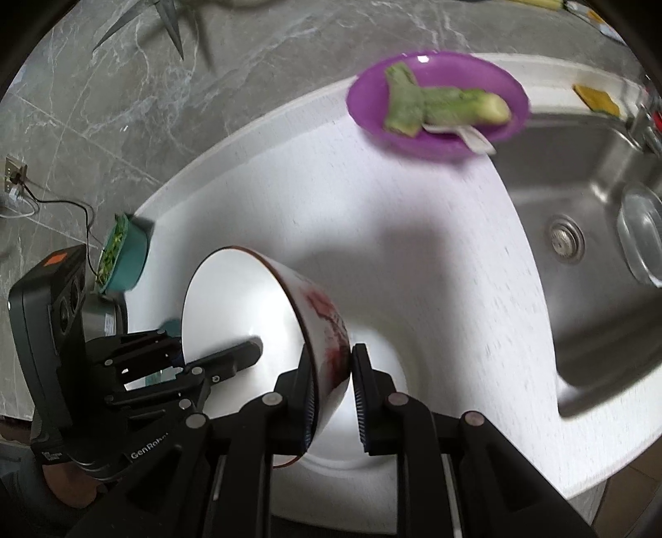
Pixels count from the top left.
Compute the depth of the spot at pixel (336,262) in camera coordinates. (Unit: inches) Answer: approx. 10.8 in
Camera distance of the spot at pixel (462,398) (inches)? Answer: approx. 7.5 in
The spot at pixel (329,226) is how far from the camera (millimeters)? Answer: approx. 289 mm
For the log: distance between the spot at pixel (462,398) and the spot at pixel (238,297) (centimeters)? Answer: approx. 20.1 cm
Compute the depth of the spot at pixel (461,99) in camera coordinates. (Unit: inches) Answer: approx. 7.9 in
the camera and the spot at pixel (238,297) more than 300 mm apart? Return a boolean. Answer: false
